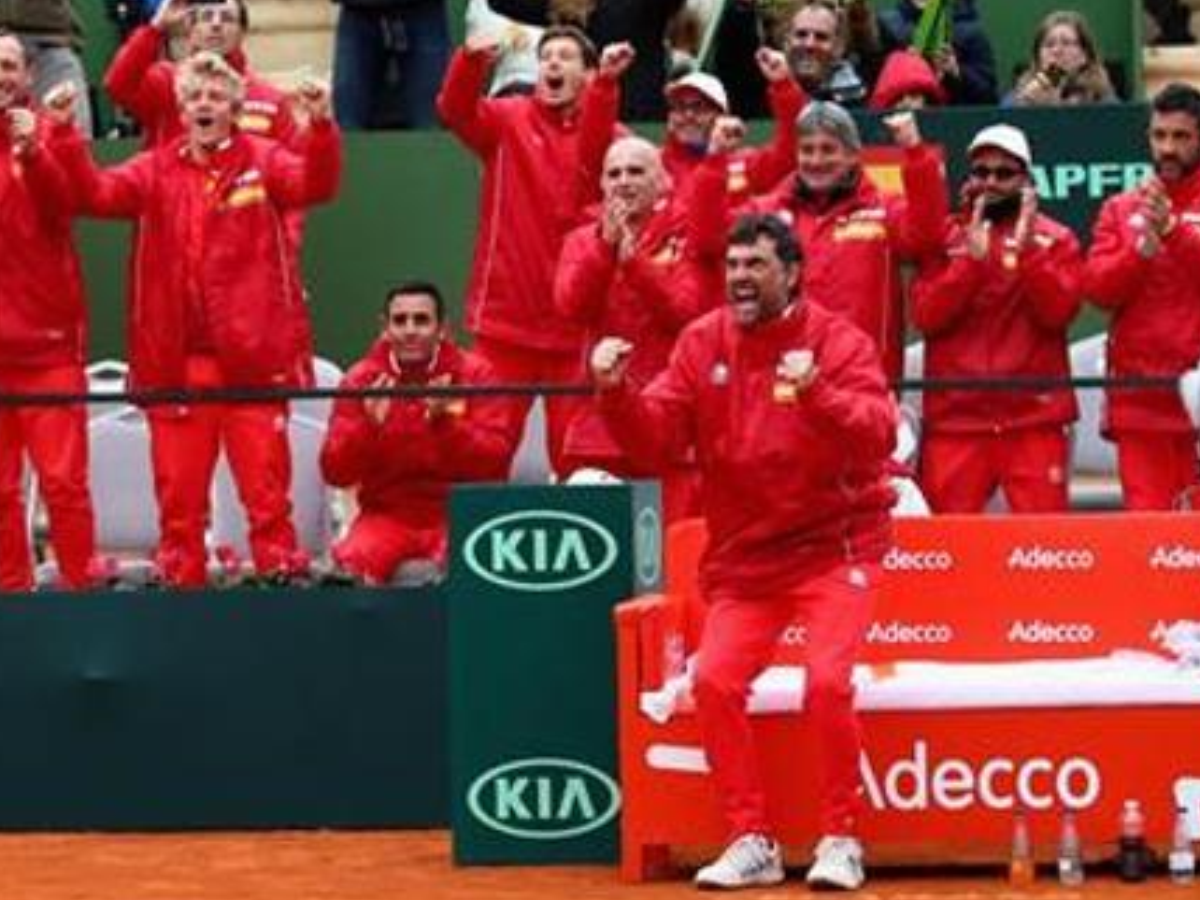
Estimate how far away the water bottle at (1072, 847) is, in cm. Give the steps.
Edge pixels: (1068, 809), (1071, 885)
Real size ≈ 23.3 cm
Size in pixels = √((1071 − 1068)² + (885 − 809)²) = 76 px
Focal length ≈ 5120 px
Depth = focal length × real size ÷ size in pixels = 5120 × 23.3 ÷ 76 = 1569.7 cm
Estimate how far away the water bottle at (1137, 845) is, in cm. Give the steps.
Edge pixels: (1135, 800), (1135, 882)
Real size ≈ 24.7 cm
Size in pixels = 882 − 800 = 82 px
Depth = focal length × real size ÷ size in pixels = 5120 × 24.7 ÷ 82 = 1542.2 cm
